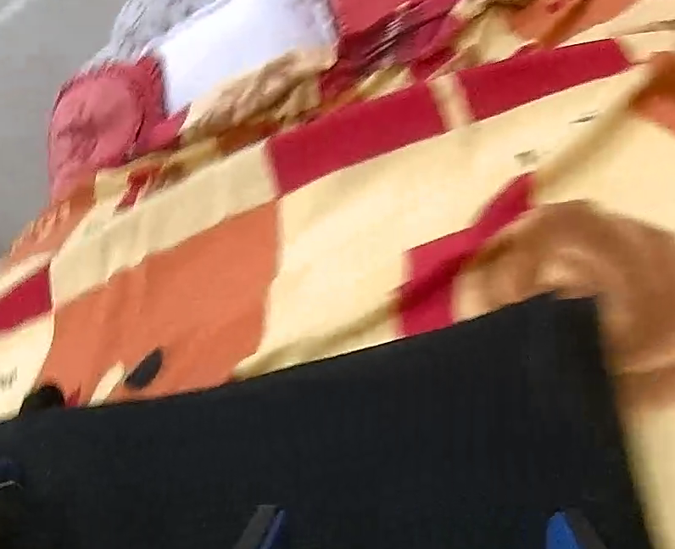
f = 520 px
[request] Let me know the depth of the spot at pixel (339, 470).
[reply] Depth: 15.1 cm.
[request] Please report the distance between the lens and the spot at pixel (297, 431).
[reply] The depth is 16.9 cm.
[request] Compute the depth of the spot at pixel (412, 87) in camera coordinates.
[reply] 34.3 cm, roughly.
